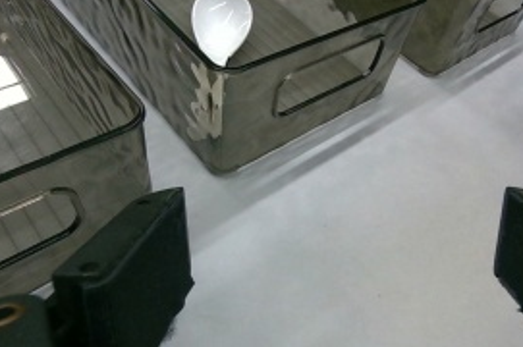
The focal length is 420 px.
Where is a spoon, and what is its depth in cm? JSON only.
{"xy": [220, 10], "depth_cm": 30.1}
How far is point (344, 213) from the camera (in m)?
0.240
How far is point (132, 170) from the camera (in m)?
0.168
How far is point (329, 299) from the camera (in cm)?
20.7
